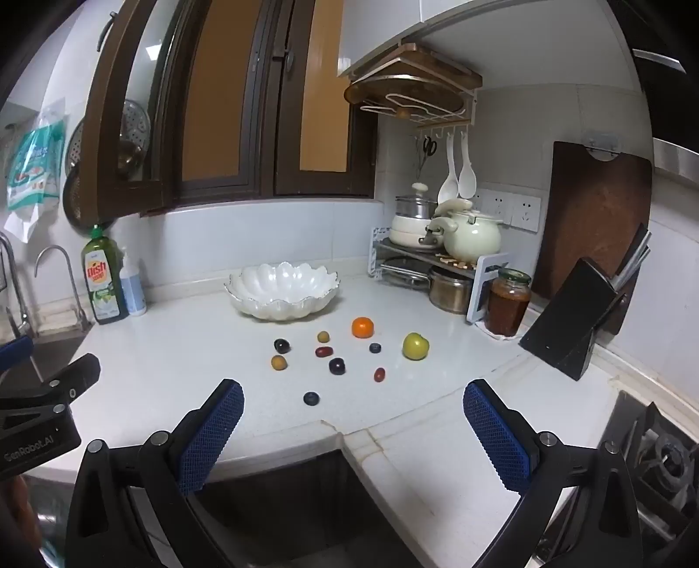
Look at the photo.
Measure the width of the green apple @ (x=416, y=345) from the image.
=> 48 millimetres
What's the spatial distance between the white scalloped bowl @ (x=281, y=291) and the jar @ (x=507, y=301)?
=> 568 millimetres
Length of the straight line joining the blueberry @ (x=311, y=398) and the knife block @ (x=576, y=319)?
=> 495 millimetres
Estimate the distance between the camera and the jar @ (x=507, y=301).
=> 517 millimetres
